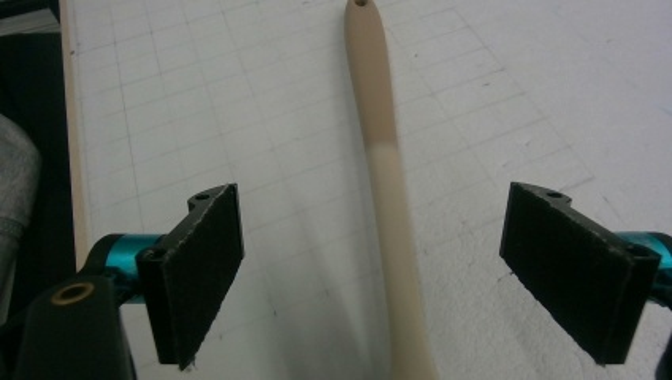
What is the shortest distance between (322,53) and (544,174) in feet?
0.464

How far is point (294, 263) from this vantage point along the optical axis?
0.155 metres

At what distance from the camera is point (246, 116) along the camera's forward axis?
191mm

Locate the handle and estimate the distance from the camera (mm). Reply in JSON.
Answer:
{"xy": [389, 181], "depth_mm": 171}

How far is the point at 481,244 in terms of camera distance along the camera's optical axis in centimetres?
15.7

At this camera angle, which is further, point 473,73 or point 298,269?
point 473,73

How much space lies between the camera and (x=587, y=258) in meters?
0.070

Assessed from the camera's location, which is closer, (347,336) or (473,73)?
(347,336)

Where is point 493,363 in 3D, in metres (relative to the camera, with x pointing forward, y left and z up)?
(0.136, -0.063, -0.069)

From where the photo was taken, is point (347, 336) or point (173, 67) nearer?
point (347, 336)

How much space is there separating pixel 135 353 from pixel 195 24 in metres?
0.196

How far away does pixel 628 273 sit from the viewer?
60 millimetres

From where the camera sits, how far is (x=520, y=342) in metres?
0.139

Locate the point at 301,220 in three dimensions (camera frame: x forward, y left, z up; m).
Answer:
(0.164, 0.016, -0.015)

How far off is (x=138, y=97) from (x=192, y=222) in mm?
159

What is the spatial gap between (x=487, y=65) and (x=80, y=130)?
23.6cm

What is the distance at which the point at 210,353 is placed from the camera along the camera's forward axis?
13.9 centimetres

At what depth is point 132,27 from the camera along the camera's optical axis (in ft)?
0.740
